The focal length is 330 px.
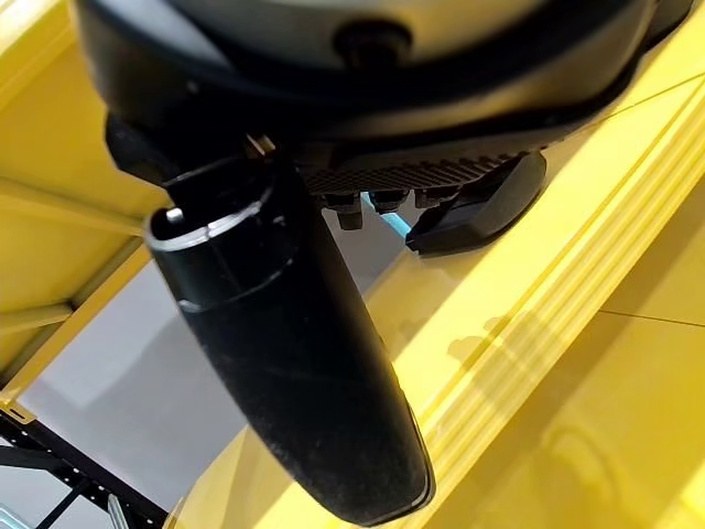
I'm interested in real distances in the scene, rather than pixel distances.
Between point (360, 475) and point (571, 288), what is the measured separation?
233mm

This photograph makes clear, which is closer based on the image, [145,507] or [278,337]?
[278,337]

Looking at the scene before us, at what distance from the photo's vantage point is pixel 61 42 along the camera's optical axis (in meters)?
0.205

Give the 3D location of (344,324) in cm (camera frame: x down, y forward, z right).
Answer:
(1.0, 6.7, -0.2)

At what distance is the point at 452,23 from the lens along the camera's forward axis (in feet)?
0.147

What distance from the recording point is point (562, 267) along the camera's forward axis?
0.251 meters

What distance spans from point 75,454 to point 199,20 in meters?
0.880

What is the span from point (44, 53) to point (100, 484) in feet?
2.530

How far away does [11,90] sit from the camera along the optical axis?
0.666ft

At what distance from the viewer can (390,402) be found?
78mm

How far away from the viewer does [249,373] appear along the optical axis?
65mm

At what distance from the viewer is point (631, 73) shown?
5.6 cm

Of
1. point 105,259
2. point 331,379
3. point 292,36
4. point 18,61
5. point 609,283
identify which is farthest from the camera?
point 105,259

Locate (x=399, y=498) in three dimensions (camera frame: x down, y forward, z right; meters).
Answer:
(0.059, 0.087, 0.012)

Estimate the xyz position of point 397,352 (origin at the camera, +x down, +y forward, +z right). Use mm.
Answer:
(84, 352, 47)

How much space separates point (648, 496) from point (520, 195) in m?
0.429

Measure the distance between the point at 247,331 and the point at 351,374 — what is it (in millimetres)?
23

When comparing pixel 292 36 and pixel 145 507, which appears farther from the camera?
pixel 145 507

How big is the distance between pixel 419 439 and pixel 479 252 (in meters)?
0.326

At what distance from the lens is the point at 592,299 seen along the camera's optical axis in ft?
0.815

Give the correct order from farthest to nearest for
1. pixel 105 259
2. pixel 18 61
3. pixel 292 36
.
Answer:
pixel 105 259 > pixel 18 61 > pixel 292 36

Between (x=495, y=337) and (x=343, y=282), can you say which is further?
(x=495, y=337)

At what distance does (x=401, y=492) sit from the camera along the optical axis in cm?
8.7
